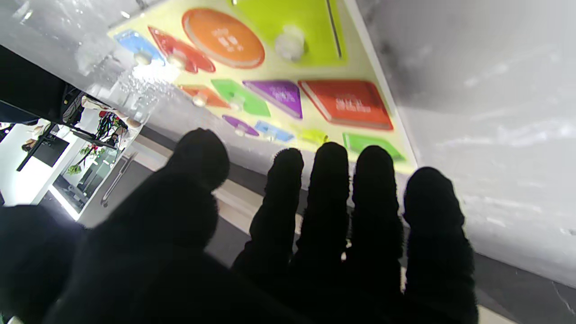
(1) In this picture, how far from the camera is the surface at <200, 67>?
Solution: Estimated at 0.19 meters.
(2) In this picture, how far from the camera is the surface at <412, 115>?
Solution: Estimated at 0.14 meters.
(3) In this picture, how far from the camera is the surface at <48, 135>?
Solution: Estimated at 2.59 meters.
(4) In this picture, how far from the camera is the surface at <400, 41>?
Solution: Estimated at 0.10 meters.
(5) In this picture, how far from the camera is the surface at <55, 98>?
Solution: Estimated at 1.37 meters.
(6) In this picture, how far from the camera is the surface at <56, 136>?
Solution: Estimated at 2.63 meters.
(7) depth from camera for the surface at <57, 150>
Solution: Depth: 2.63 meters.
